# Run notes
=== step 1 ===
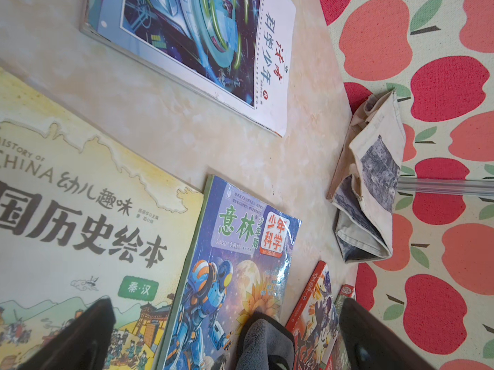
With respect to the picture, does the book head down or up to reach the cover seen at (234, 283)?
down

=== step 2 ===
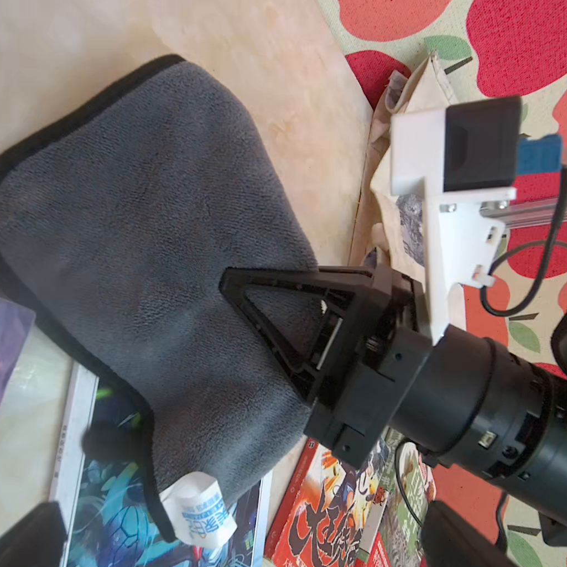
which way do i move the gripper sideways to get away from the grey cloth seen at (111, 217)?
right

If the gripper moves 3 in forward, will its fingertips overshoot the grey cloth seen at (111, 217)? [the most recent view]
nope

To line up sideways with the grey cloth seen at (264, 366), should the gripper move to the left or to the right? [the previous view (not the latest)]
right

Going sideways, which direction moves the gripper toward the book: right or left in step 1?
left

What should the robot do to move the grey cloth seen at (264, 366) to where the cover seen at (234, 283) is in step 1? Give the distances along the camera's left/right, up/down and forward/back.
left: 1.3 in / up: 3.4 in / forward: 0.1 in

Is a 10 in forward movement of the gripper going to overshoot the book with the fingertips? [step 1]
yep

